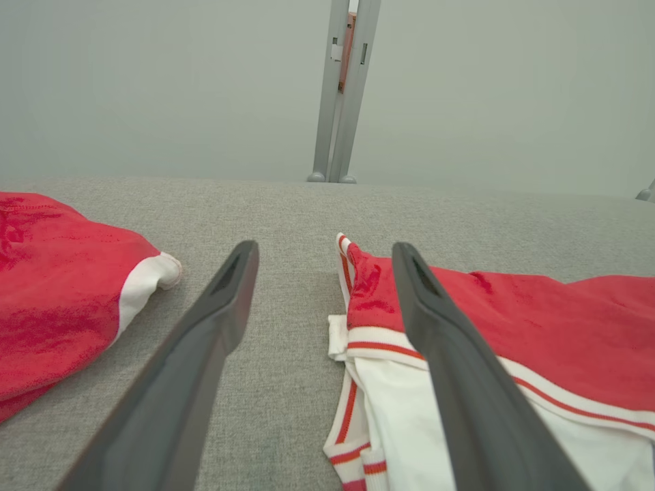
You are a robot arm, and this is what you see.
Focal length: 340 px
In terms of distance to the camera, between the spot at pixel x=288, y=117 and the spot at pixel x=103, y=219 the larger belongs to the spot at pixel x=288, y=117.
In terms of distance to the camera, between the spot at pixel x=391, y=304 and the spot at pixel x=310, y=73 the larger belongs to the spot at pixel x=310, y=73.
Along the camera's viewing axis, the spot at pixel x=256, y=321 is eight inches out.
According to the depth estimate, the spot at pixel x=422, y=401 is seven inches from the camera.
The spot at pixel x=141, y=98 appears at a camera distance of twenty-three inches.
